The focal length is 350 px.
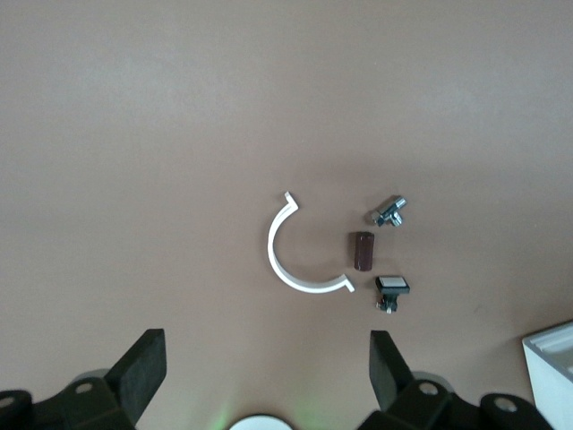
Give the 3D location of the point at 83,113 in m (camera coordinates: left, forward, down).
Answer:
(0.304, 0.509, -0.156)

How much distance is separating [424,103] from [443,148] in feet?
0.254

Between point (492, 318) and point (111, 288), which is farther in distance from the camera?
point (492, 318)

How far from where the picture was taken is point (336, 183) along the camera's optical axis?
0.556 meters

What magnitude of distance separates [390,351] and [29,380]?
2.469 feet

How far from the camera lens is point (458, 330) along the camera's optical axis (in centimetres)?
64.2

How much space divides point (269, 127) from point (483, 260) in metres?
0.435

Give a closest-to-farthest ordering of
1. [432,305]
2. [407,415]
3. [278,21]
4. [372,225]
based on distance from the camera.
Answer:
[407,415]
[278,21]
[372,225]
[432,305]

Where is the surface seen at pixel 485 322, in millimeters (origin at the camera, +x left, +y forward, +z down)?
(-365, 640, 192)

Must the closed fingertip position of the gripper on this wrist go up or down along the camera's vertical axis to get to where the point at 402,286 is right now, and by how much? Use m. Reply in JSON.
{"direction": "down", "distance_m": 0.051}

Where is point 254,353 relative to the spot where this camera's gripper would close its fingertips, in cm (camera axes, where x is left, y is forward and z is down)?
(5.3, 47.0, 18.4)

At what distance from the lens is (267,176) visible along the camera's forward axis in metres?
0.547

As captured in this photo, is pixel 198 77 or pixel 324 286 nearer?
pixel 198 77

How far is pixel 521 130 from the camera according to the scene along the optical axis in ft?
1.795

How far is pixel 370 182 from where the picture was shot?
1.832ft

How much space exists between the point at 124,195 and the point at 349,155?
1.180 feet

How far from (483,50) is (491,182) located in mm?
203

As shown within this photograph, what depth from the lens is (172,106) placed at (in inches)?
20.19

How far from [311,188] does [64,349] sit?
52.2 centimetres

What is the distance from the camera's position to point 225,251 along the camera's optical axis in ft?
1.897

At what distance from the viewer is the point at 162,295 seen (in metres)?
0.594

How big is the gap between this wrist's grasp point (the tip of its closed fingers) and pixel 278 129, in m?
0.416

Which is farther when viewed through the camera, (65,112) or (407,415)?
(65,112)

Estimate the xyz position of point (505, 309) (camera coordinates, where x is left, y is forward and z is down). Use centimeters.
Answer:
(-39.9, 63.5, 16.7)

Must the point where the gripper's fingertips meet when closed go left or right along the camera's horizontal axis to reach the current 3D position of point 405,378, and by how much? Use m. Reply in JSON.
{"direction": "right", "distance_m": 0.049}

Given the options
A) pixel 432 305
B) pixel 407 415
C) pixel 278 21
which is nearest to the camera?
pixel 407 415

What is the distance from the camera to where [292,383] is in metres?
0.656
